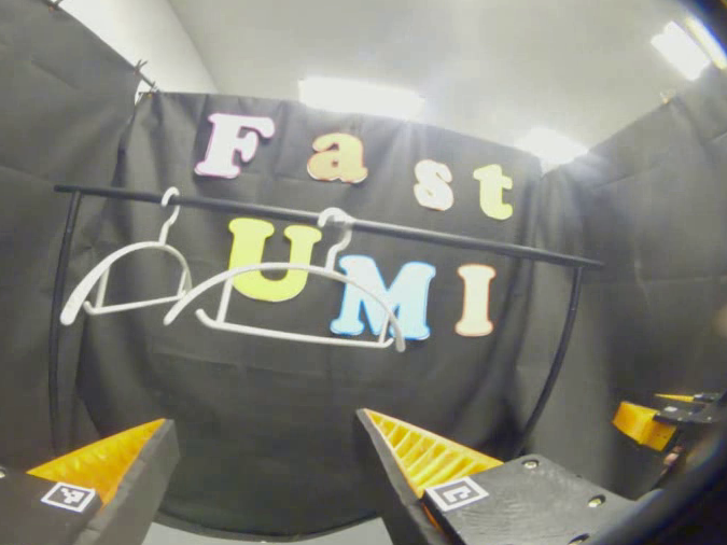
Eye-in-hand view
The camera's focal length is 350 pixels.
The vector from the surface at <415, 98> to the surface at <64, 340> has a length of 11.8 feet.
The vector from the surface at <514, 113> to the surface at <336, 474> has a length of 12.2 feet.
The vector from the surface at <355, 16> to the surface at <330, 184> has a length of 6.8 feet.
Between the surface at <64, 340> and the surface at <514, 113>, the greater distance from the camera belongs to the surface at <514, 113>.
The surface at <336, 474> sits 3.6 feet from the camera.
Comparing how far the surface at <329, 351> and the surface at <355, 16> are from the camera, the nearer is the surface at <329, 351>.
